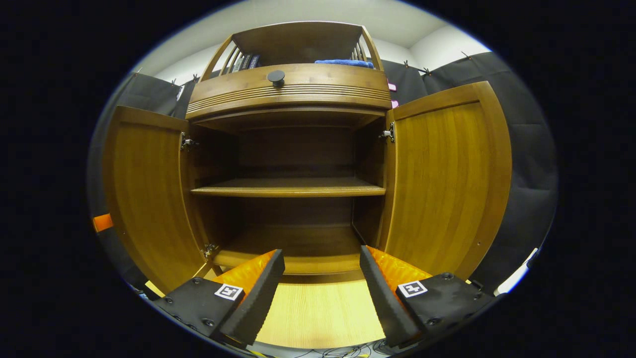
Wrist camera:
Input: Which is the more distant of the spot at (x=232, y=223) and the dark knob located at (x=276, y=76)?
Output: the spot at (x=232, y=223)
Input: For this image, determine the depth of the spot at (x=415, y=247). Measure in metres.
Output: 0.27 metres
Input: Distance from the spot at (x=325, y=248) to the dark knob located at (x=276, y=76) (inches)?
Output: 26 inches
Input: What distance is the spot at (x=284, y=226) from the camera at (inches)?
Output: 30 inches
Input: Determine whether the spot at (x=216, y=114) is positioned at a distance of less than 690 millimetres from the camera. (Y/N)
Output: Y
